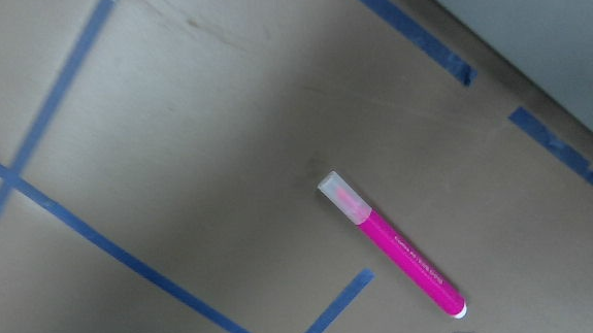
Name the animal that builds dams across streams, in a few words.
The beaver
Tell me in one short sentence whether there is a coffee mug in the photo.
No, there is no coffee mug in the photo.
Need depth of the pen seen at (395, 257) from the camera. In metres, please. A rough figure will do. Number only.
0.32
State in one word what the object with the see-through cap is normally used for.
Writing
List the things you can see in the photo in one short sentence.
I can see a pink pen with a clear cap, strips of blue tape, a greyish surface and part of a pale grey panel.
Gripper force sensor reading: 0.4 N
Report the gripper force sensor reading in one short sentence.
The gripper force sensor reads 0.4 N.
